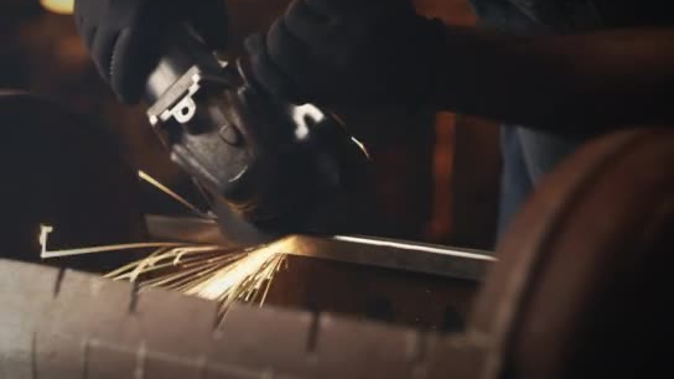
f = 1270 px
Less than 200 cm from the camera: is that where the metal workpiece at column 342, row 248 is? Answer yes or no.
Yes.
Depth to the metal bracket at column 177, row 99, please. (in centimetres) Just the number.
118.1
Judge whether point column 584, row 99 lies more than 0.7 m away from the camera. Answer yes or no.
Yes.
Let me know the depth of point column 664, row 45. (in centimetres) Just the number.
100.7
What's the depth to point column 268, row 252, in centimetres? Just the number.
129.1
